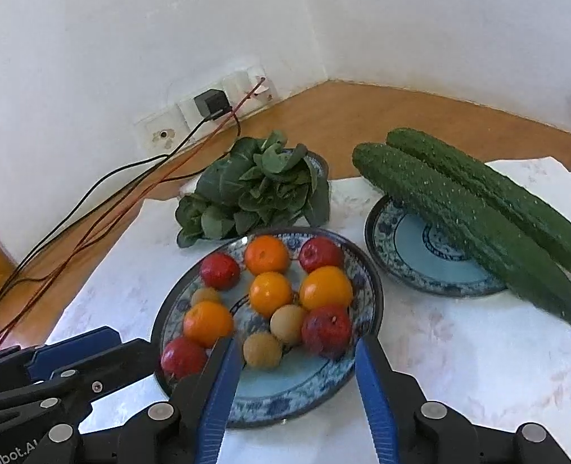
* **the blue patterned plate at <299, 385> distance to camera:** 196 mm
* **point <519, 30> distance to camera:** 312 mm
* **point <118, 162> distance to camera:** 562 mm
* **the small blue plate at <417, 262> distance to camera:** 245 mm
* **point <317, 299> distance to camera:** 217 mm
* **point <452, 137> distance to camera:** 389 mm
